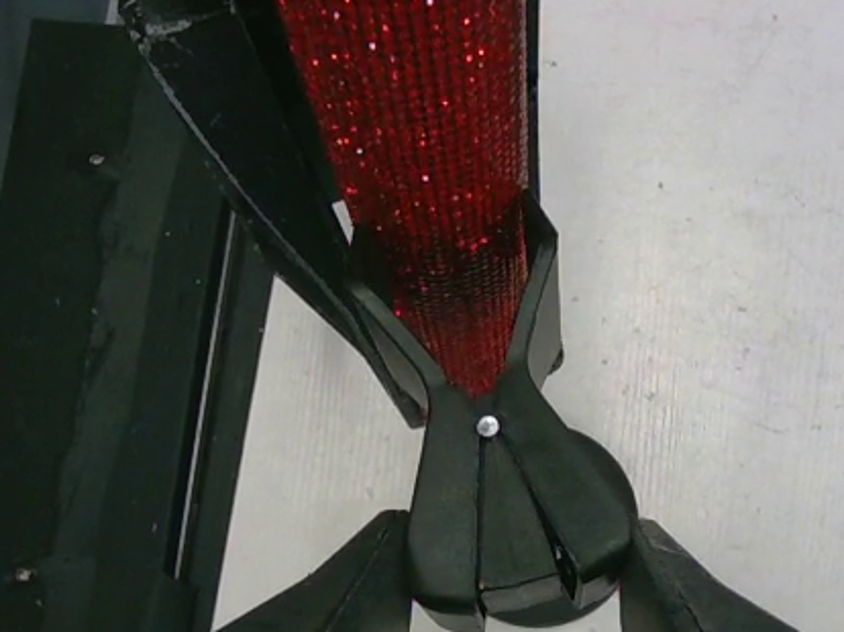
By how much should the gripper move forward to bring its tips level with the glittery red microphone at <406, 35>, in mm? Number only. 41
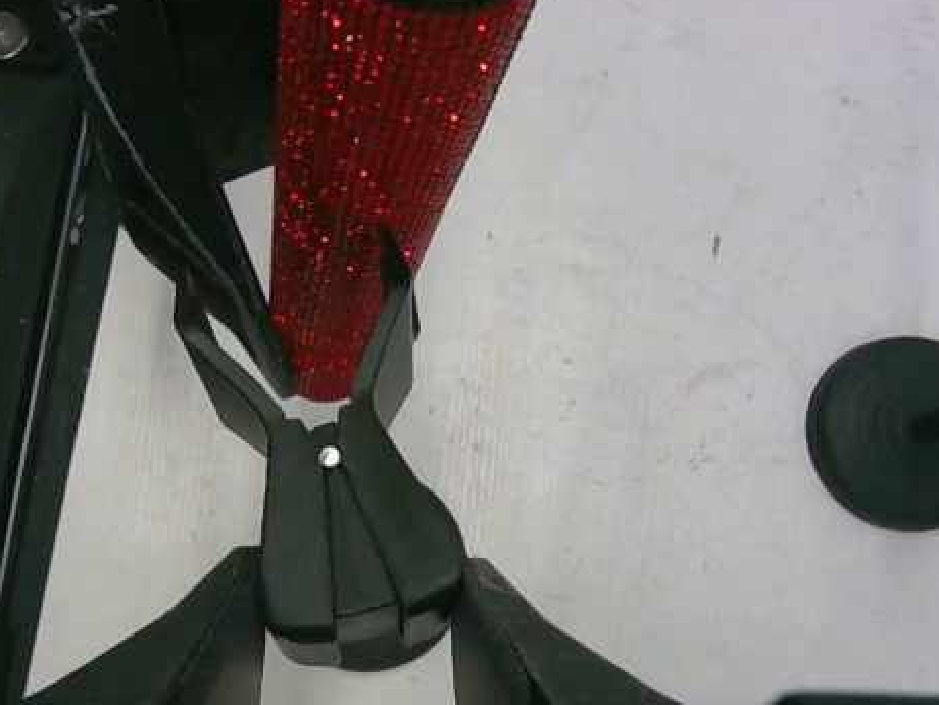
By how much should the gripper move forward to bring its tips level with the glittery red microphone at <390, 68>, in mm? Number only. 58
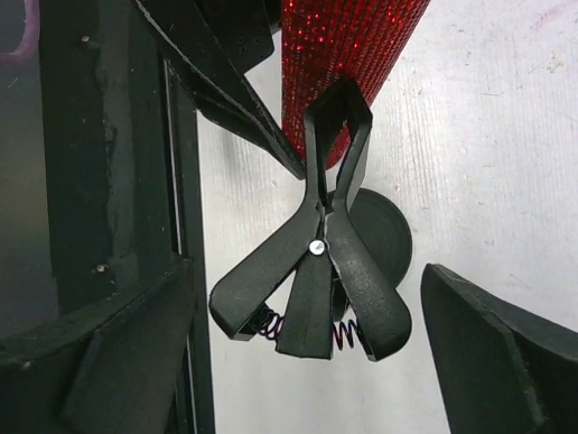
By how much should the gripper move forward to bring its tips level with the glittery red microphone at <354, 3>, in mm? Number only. 26
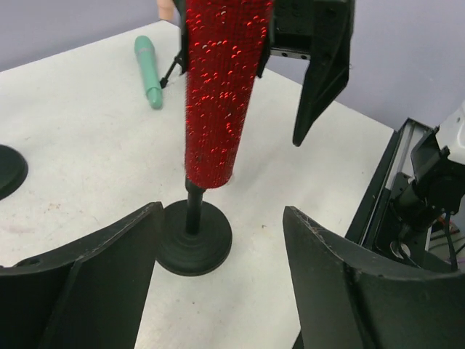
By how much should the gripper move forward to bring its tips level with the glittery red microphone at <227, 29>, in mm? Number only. 49
